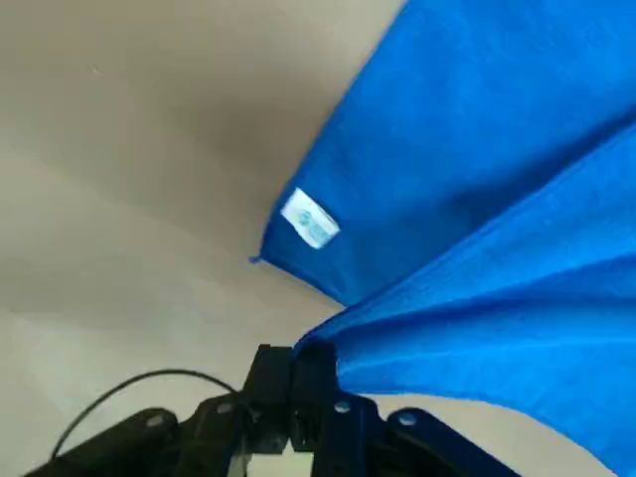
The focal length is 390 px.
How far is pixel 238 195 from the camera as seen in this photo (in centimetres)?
23.9

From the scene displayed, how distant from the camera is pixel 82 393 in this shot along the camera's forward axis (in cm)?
34.9

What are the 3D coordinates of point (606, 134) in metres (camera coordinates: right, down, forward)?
(0.146, -0.055, 0.195)

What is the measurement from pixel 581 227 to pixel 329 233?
0.461 ft

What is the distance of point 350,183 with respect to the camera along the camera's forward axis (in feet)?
0.730

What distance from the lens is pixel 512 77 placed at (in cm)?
18.7

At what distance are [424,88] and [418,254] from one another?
9.7 centimetres

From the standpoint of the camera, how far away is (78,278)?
11.27 inches

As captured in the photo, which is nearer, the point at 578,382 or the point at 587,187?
the point at 587,187

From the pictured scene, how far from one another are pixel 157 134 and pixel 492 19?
186 mm

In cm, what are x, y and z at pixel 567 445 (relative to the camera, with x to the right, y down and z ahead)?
(19.7, 16.2, 30.4)

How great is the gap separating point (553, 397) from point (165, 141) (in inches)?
12.42

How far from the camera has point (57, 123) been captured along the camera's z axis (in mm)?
228

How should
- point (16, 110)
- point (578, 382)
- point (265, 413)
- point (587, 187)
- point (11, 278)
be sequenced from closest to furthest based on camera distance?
1. point (265, 413)
2. point (587, 187)
3. point (16, 110)
4. point (578, 382)
5. point (11, 278)

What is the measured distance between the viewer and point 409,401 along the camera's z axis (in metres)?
0.300

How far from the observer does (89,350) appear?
321 mm

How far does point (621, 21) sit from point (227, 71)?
188 mm

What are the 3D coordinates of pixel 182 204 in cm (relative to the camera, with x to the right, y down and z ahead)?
(-8.9, -2.5, 24.6)

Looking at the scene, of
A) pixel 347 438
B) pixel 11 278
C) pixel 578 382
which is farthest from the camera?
pixel 11 278

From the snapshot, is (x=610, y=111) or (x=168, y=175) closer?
(x=610, y=111)

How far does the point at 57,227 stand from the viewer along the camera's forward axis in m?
0.265

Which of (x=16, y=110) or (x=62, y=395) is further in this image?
(x=62, y=395)

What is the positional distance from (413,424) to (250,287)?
0.624ft
